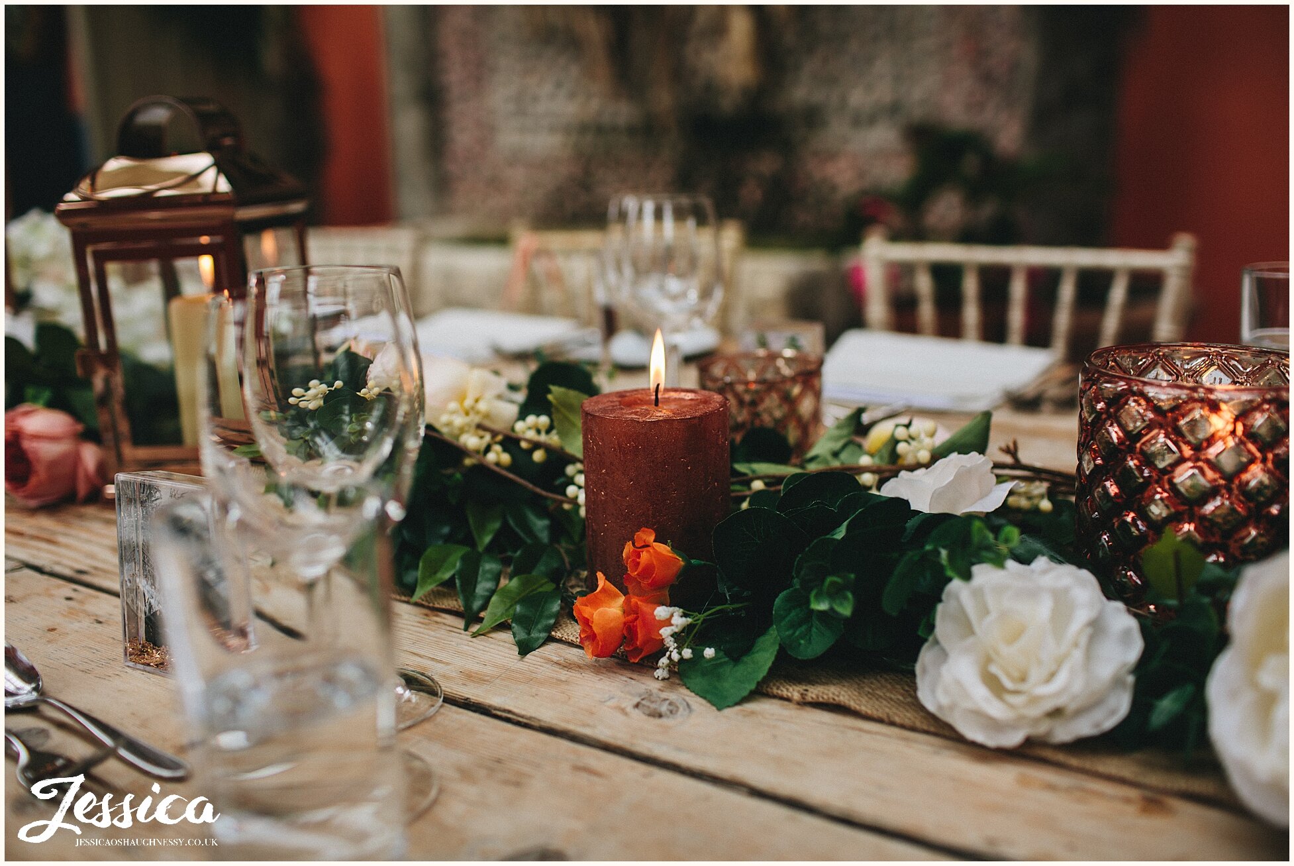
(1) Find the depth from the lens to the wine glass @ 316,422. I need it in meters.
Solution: Close to 0.590 meters.
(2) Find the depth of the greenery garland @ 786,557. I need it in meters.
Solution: Close to 0.627 meters.
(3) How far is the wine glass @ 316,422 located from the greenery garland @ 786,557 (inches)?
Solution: About 8.9 inches, straight-line.
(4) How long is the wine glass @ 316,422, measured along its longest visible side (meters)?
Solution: Around 0.238 meters, longest side.
